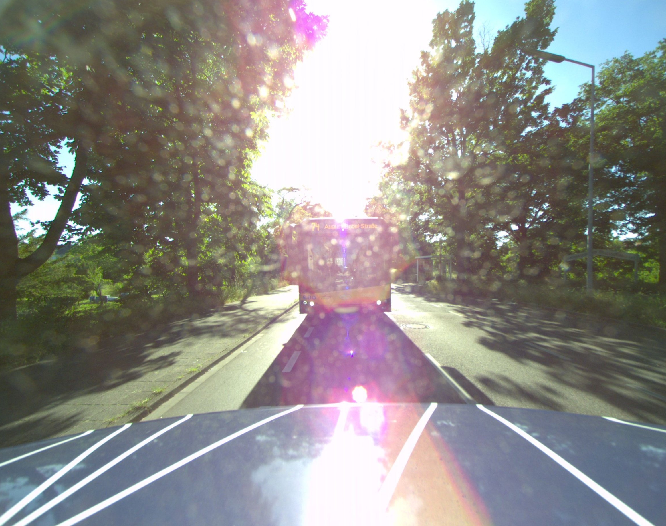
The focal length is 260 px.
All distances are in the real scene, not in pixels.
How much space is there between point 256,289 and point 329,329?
923 centimetres

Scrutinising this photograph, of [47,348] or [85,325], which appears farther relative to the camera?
[85,325]

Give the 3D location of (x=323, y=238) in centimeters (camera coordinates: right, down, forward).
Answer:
(-21, -62, 689)

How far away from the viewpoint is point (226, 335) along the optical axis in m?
6.49

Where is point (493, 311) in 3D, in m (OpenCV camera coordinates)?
(6.07, 1.81, 9.40)

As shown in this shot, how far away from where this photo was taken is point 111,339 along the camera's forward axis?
233 inches

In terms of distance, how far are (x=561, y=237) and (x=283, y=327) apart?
2029cm

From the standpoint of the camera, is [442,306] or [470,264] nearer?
[442,306]

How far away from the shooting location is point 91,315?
693cm

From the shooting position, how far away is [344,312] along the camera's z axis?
6.78m

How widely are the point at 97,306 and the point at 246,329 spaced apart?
3.81 meters

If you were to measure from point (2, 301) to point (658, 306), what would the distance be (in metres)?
15.4

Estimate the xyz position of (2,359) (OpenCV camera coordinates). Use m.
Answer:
(-5.17, 1.52, 4.32)

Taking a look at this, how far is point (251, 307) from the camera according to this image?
35.6ft

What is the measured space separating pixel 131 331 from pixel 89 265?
33.7m

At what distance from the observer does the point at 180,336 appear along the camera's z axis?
640 cm

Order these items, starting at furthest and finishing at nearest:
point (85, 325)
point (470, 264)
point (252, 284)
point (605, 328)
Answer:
point (470, 264), point (252, 284), point (605, 328), point (85, 325)

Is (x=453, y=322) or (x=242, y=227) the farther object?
(x=242, y=227)

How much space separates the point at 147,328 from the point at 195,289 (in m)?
4.90

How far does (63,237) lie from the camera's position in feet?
22.6

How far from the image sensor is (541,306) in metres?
9.26

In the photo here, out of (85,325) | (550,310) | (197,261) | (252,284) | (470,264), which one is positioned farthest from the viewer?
(470,264)

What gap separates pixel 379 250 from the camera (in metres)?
7.08
